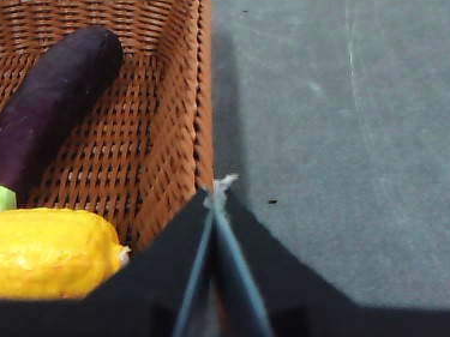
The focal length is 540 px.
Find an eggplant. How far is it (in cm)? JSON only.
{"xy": [63, 85], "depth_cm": 31.0}
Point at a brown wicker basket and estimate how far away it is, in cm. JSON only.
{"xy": [132, 163], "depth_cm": 31.0}
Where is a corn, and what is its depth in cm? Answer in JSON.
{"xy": [23, 253], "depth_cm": 20.0}
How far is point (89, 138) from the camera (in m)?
0.329
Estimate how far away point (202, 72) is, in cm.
27.5
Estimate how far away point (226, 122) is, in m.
0.352
